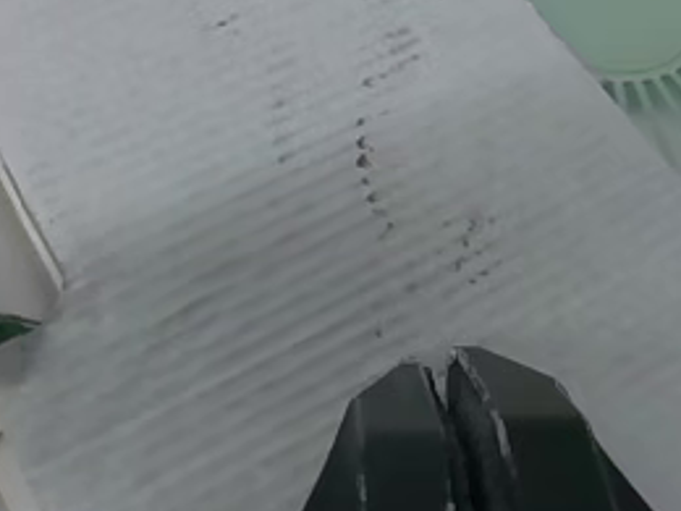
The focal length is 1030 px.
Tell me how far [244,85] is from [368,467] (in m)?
0.063

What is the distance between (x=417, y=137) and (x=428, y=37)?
0.054 feet

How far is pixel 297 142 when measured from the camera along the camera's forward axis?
0.123 m

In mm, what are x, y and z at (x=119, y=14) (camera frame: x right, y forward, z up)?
(-28, 132, 30)

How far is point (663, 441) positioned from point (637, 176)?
3.3cm

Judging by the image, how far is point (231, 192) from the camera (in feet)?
0.389

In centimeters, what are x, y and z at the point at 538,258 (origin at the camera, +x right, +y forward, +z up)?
(2.2, 11.5, 0.0)

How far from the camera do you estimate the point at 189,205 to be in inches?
4.61

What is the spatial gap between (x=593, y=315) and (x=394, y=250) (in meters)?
0.023

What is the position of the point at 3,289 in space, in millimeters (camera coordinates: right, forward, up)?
(-35, 107, -4)

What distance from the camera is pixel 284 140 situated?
12.3 cm

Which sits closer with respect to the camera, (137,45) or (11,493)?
(11,493)

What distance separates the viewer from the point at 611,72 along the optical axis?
0.436 feet

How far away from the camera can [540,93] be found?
12.8 cm

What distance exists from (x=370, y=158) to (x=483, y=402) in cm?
4.5

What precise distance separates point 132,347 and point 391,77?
0.154 ft

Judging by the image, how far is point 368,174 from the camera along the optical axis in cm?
12.1

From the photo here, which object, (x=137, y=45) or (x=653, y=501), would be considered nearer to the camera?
(x=653, y=501)

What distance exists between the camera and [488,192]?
0.120m

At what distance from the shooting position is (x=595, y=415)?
0.106 m
